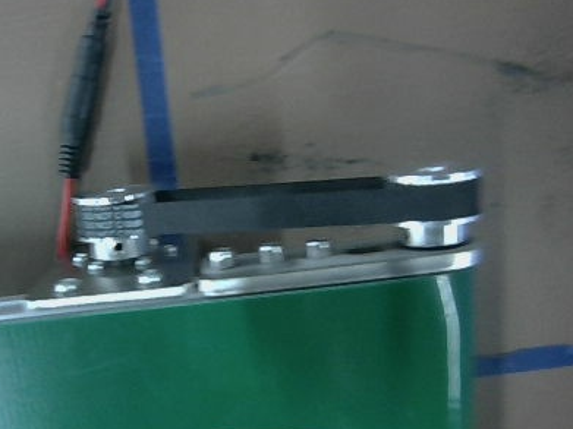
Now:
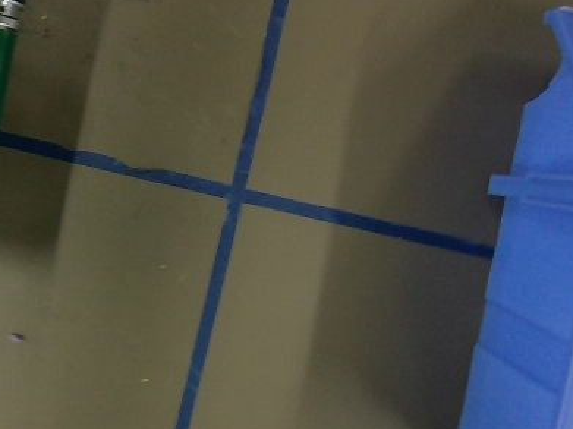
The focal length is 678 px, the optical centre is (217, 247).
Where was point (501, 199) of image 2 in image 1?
out of view
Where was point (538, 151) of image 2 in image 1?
out of view
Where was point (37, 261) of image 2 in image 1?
out of view
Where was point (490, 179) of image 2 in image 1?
out of view
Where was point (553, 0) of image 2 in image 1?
out of view
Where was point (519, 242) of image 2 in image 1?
out of view
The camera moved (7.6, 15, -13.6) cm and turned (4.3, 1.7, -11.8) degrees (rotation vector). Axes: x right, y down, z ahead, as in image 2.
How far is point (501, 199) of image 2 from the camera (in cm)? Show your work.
Same point in image 1: out of view, so can't triangulate
Depth ≈ 47.1 cm
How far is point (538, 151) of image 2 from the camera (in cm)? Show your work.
Same point in image 1: out of view, so can't triangulate
Depth ≈ 42.9 cm
